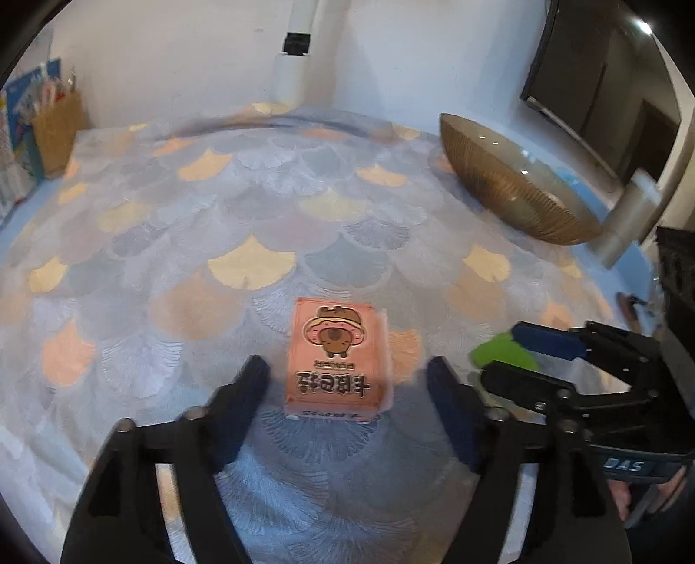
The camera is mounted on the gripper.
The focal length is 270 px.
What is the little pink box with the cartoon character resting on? The scale-patterned tablecloth
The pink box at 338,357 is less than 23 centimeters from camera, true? yes
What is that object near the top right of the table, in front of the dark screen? It's a brown ribbed bowl.
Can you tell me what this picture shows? A robot gripper's black fingers reach toward a small item on a table with a scale-patterned cover, while another gripper holds something green at the right.
